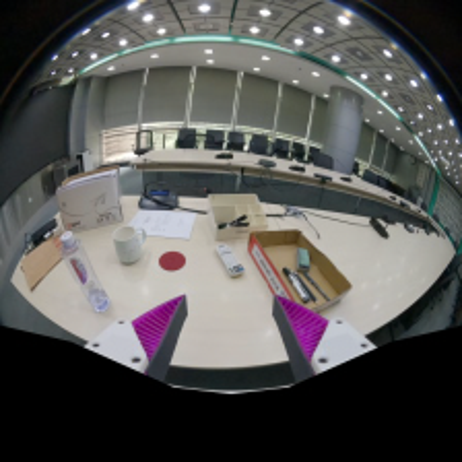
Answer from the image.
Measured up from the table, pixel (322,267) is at 2.2 cm.
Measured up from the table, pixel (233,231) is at 3.6 cm.
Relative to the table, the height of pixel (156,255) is 0.0 cm.
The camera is 41.4 cm above the table.
